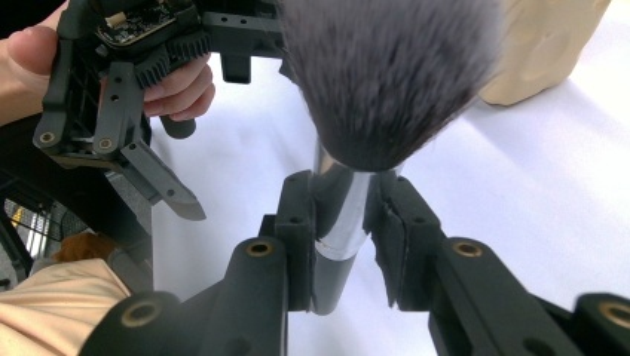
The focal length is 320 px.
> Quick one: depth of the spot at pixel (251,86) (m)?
0.375 metres.
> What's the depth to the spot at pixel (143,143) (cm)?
13.7 centimetres.
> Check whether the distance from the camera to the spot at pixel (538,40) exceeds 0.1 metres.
Yep.
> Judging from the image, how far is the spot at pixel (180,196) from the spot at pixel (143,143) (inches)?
1.2 inches.
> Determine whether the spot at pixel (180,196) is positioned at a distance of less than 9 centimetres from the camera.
Nope.
